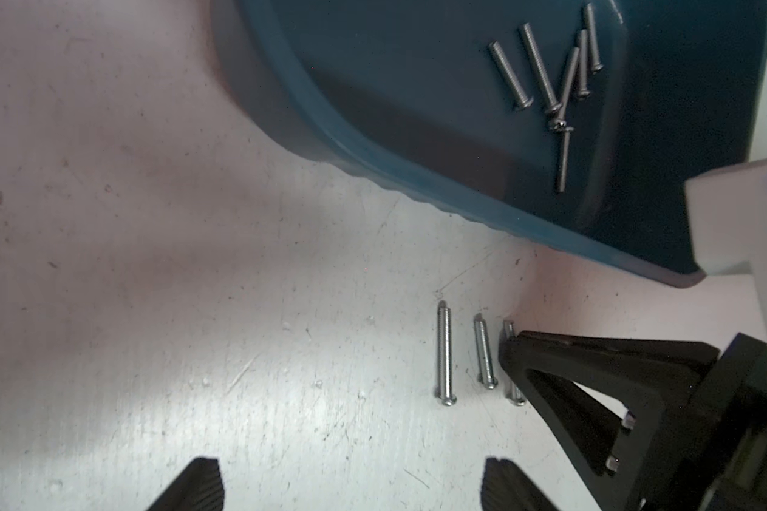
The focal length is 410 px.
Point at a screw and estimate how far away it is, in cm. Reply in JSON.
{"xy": [523, 100], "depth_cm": 19.4}
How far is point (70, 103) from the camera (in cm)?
11.5
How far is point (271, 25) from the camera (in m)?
0.08
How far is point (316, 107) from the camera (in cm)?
8.1
